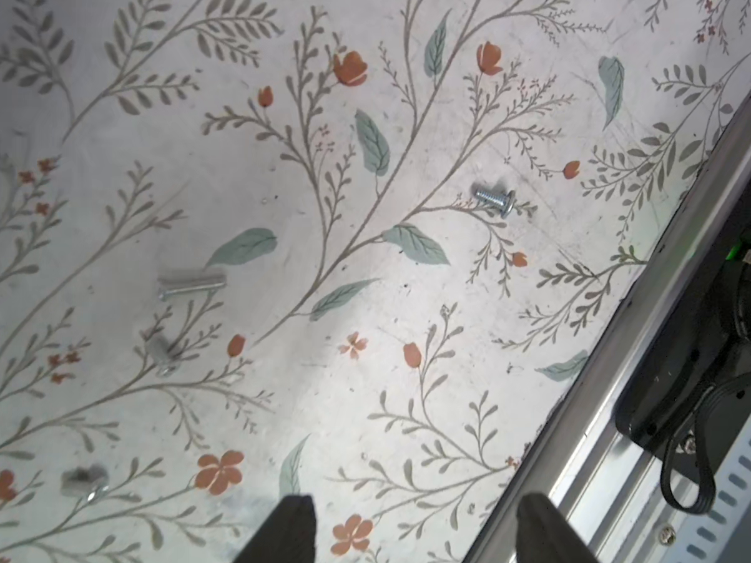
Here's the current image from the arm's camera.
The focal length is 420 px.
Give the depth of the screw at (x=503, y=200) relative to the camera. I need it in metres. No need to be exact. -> That's 0.17 metres.
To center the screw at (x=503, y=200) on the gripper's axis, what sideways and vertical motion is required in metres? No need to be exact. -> Needs 0.03 metres to the right and 0.04 metres up to point at the screw at (x=503, y=200).
